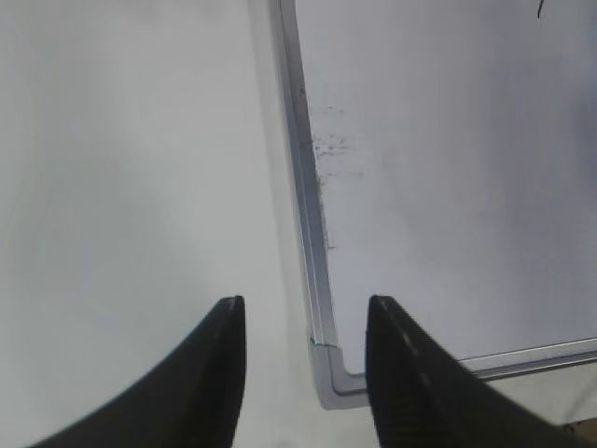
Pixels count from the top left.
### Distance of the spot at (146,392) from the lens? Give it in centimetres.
I'd say 7.5 cm.

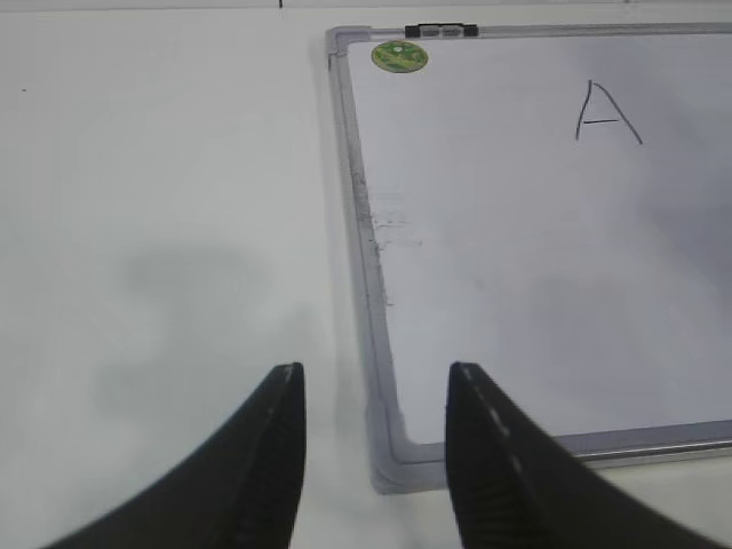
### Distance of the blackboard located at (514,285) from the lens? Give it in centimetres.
I'd say 37.9 cm.

